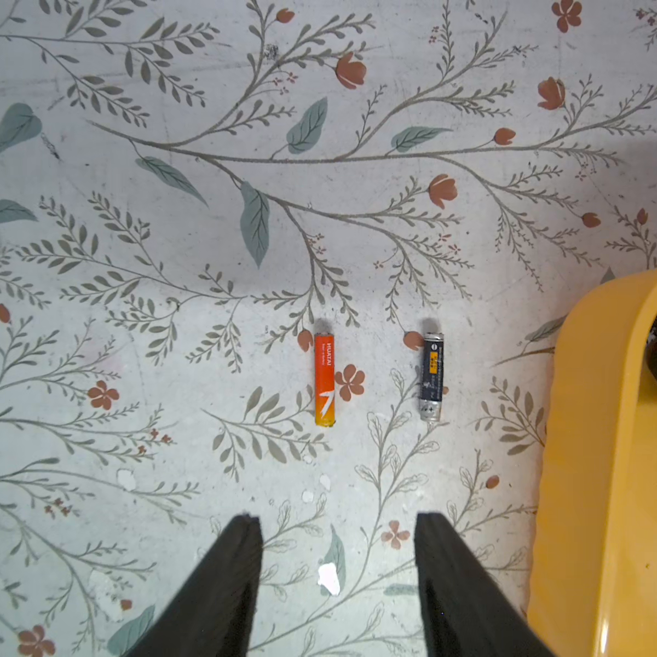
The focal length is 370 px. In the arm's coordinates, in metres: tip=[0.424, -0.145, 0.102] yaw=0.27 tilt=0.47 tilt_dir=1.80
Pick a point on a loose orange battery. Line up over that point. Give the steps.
Loose orange battery: at (326, 379)
Going straight down, the gripper lands at: (345, 427)
Gap right in the image ~ -0.010 m
Gap up in the image ~ 0.025 m
Image right, in the arm's axes = (cos(yaw), sin(yaw)) = (cos(0.27), sin(0.27)) = (0.964, 0.267)
Image up, in the arm's axes = (-sin(yaw), cos(yaw)) = (-0.267, 0.964)
Move = gap right * image right + gap up * image up = -0.010 * (0.964, 0.267) + 0.025 * (-0.267, 0.964) = (-0.016, 0.021) m
New position = tip + move = (0.424, -0.145) + (-0.016, 0.021) = (0.408, -0.124) m
Length of the move = sqrt((-0.016)**2 + 0.021**2) = 0.026 m
Lined up already (within 0.02 m)? 0.026 >= 0.02, so no
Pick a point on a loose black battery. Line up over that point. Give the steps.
Loose black battery: at (432, 376)
Going straight down, the gripper lands at: (345, 427)
Gap right in the image ~ 0.043 m
Gap up in the image ~ 0.025 m
Image right, in the arm's axes = (cos(yaw), sin(yaw)) = (cos(0.27), sin(0.27)) = (0.964, 0.267)
Image up, in the arm's axes = (-sin(yaw), cos(yaw)) = (-0.267, 0.964)
Move = gap right * image right + gap up * image up = 0.043 * (0.964, 0.267) + 0.025 * (-0.267, 0.964) = (0.035, 0.036) m
New position = tip + move = (0.424, -0.145) + (0.035, 0.036) = (0.459, -0.109) m
Length of the move = sqrt(0.035**2 + 0.036**2) = 0.050 m
Lined up already (within 0.02 m)? 0.050 >= 0.02, so no
